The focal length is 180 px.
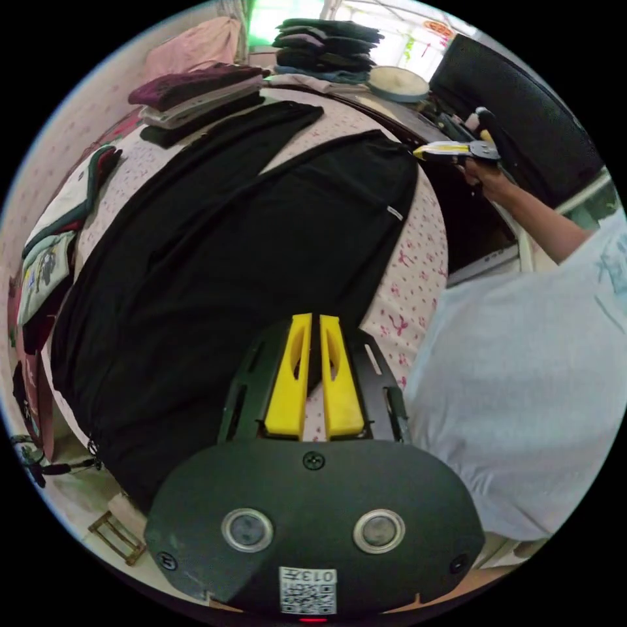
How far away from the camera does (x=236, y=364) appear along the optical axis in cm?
21.0

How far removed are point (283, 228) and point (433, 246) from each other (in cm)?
28.1

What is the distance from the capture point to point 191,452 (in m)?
0.179

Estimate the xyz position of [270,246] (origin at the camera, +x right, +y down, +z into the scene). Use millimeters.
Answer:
(-63, -100, 241)

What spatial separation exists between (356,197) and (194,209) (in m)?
0.278

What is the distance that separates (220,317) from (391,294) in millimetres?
244

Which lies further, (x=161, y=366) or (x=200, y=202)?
(x=200, y=202)

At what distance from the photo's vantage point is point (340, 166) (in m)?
0.290

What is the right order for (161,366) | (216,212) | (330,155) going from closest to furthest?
(161,366) → (216,212) → (330,155)

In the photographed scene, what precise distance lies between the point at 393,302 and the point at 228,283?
0.237 metres

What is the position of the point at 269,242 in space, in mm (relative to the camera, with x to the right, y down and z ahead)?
(-65, -106, 242)

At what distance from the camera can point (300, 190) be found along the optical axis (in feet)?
0.873

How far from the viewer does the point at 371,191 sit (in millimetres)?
289

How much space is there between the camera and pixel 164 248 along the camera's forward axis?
0.214 m

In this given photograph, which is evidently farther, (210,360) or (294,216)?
(294,216)

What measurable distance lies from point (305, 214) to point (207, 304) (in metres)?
0.195

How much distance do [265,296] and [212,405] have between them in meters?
0.156

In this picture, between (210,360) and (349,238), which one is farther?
(349,238)

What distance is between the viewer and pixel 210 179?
0.249m

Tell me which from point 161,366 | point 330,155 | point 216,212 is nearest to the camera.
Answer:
point 161,366

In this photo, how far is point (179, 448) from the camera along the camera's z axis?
0.176 metres

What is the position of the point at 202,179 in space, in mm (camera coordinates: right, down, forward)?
(-213, -259, 247)

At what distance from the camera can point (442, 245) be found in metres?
0.304
